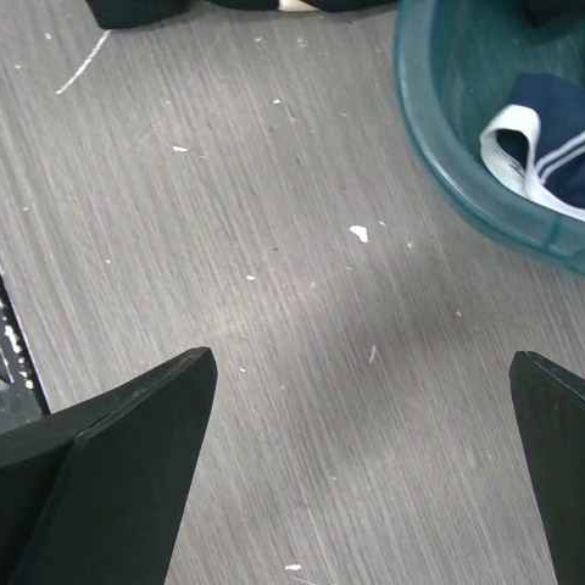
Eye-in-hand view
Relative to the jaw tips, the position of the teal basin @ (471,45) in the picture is higher.
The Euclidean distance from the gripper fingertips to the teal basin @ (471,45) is 20.7 centimeters.
